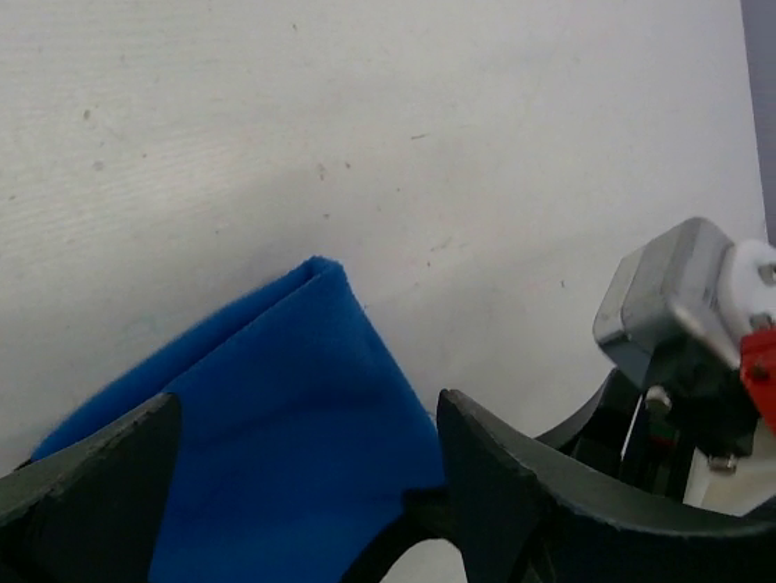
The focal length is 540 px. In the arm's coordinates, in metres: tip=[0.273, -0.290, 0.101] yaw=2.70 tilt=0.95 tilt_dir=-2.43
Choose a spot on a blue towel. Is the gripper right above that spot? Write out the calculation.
Blue towel: pixel (305, 443)
Spot straight below the gripper: (227, 370)
Offset right in the picture: about 0.037 m
Offset up in the picture: about -0.034 m
Picture right, in the arm's axes = (cos(yaw), sin(yaw)) = (cos(2.70), sin(2.70)) = (-0.904, 0.427)
Picture up, in the arm's axes = (-sin(yaw), cos(yaw)) = (-0.427, -0.904)
Move = offset right * picture right + offset up * picture up = 0.037 * (-0.904, 0.427) + (-0.034) * (-0.427, -0.904) = (-0.019, 0.047) m
New position = tip + move = (0.273, -0.290) + (-0.019, 0.047) = (0.254, -0.243) m
Length of the move = sqrt((-0.019)^2 + 0.047^2) = 0.051 m
Lined up (within 0.02 m)? 0.051 >= 0.02, so no
